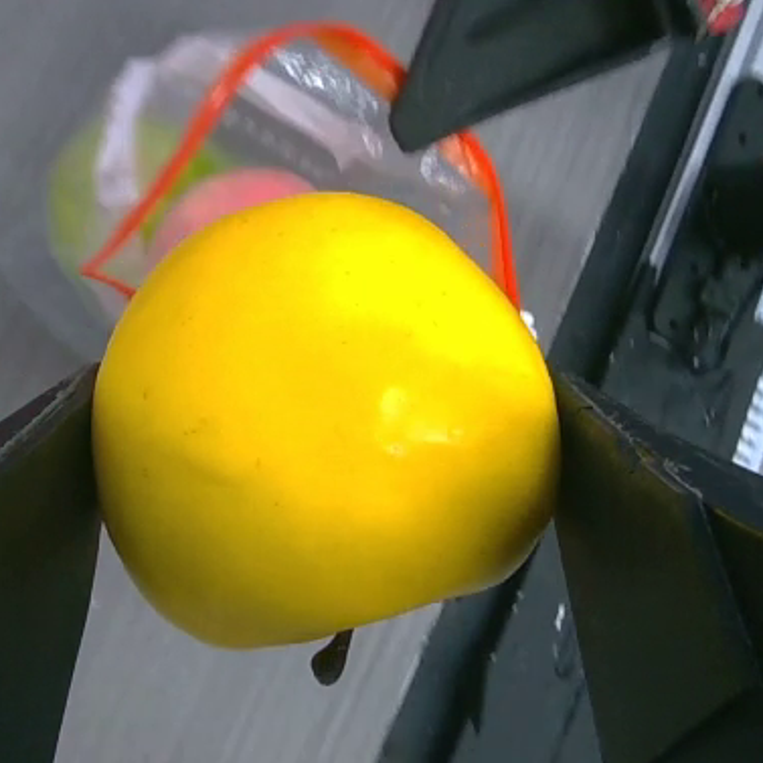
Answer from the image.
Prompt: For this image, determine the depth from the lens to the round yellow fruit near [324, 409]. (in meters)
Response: 0.106 m.

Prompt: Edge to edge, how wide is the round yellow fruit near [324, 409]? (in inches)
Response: 2.8 in.

